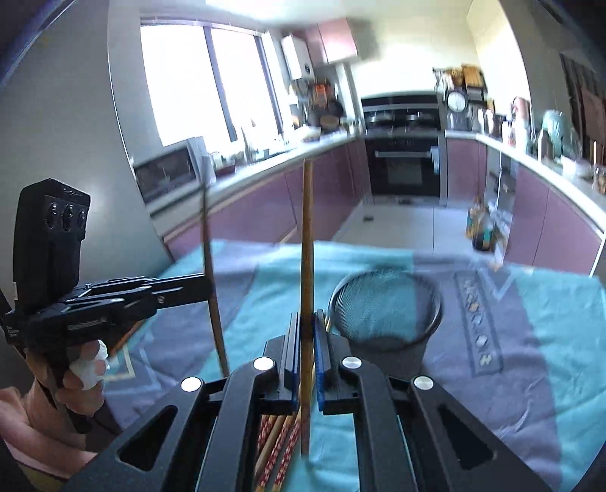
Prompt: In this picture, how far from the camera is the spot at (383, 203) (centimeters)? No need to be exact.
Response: 235cm

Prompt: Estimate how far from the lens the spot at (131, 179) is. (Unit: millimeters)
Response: 435mm

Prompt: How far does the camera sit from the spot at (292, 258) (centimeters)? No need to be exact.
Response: 40cm

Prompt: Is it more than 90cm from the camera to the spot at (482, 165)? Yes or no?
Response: Yes

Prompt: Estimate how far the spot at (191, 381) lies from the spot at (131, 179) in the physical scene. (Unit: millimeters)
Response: 591mm

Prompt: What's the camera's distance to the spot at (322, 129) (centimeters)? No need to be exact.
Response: 236cm

